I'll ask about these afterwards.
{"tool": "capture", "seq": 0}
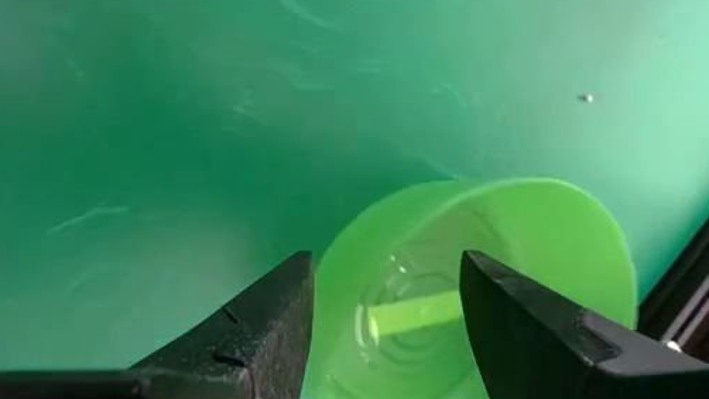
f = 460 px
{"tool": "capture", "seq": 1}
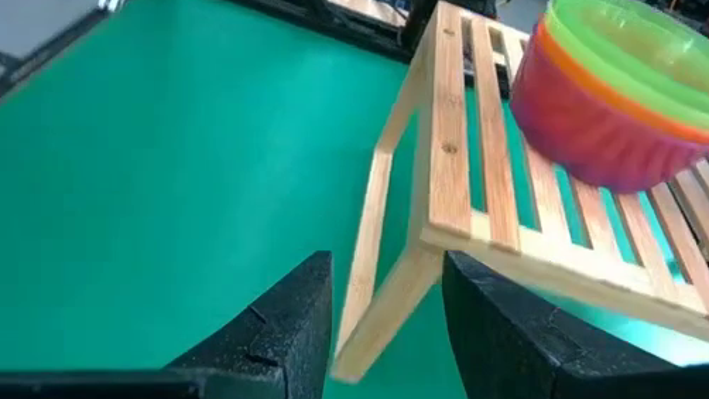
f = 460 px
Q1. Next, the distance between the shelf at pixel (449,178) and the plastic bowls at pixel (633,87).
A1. 92 millimetres

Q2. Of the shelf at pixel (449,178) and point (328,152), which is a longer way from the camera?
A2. Point (328,152)

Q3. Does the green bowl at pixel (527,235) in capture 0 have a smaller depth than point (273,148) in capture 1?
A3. Yep

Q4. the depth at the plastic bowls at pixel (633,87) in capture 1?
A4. 208 millimetres

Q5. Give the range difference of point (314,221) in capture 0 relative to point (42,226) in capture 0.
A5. 28 millimetres

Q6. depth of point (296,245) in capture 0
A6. 150 millimetres

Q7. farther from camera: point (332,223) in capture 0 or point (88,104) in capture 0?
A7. Point (332,223) in capture 0

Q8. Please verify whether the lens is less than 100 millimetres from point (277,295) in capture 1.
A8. Yep

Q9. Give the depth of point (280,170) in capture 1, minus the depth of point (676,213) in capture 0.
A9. 213 millimetres

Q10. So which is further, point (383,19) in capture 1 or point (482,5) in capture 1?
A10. Point (383,19) in capture 1

